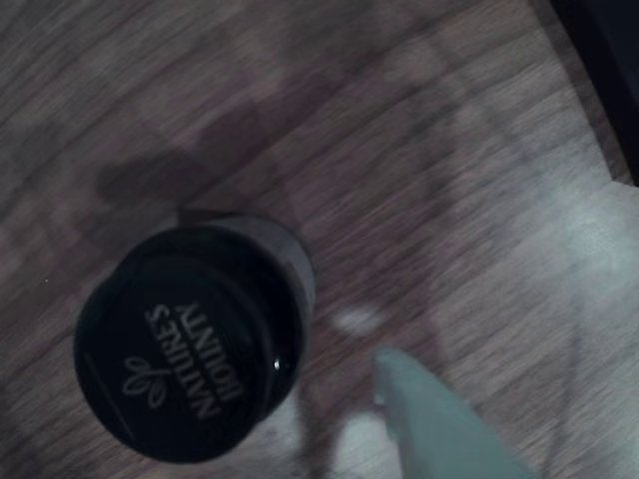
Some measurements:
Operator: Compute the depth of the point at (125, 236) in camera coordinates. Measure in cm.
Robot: 17.1 cm
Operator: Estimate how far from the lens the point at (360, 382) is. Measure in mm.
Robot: 175 mm
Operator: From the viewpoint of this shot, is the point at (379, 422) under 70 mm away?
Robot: no
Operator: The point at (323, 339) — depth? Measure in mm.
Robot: 173 mm
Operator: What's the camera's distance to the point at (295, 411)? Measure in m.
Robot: 0.176 m
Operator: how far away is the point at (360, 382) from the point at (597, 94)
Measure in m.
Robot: 0.163 m
